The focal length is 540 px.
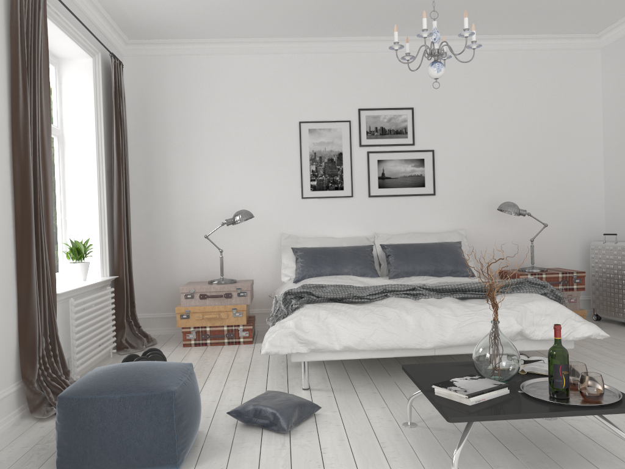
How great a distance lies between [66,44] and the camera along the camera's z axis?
14.4ft

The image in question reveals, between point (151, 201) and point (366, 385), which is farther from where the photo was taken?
point (151, 201)

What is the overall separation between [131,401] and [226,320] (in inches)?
104

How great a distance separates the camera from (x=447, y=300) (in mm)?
3701

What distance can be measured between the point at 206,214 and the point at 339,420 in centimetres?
322

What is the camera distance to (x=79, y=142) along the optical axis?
477 centimetres

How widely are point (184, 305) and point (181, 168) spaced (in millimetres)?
1520

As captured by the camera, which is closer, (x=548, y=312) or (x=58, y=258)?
(x=548, y=312)

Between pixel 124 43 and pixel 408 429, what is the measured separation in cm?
468

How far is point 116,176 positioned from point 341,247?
2203 millimetres

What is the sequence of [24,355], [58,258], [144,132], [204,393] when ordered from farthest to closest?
[144,132]
[58,258]
[204,393]
[24,355]

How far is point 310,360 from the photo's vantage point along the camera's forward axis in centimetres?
345

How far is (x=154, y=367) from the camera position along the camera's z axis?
260 cm

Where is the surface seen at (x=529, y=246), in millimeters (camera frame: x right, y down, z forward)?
(2350, 129, 5861)

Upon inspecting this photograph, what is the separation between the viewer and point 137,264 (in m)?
5.62

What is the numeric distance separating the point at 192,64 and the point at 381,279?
2.97 meters

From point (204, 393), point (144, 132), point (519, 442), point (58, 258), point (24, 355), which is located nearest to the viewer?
point (519, 442)

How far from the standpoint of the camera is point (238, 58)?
5.66m

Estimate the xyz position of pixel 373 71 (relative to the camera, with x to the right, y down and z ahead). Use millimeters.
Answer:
(645, -1733, 5745)

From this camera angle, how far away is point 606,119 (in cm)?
583

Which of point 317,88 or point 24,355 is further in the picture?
point 317,88

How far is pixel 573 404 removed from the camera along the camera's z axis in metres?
2.13

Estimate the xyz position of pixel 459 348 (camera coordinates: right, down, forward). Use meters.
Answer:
(0.95, 0.74, 3.50)
